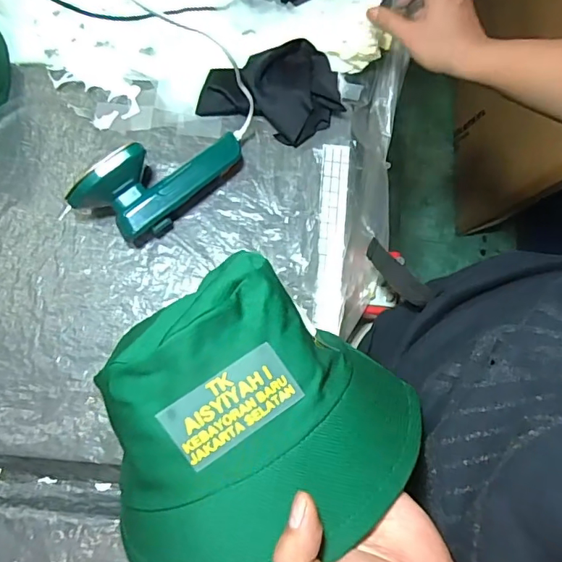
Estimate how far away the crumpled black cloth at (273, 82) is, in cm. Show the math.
Edges: (195, 109), (345, 109)
Physical size across the view ≈ 18.3 cm
Size in the image = 345 - 195 = 150 px
Focal length ≈ 480 px
Depth = focal length · physical size / size in the image = 480 · 18.3 / 150 = 58.6 cm
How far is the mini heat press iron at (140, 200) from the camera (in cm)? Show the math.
Edges: (122, 237), (232, 133)
Physical size across the view ≈ 16.7 cm
Size in the image = √((232 - 122)² + (237 - 133)²) = 151 px
Depth = focal length · physical size / size in the image = 480 · 16.7 / 151 = 53.1 cm
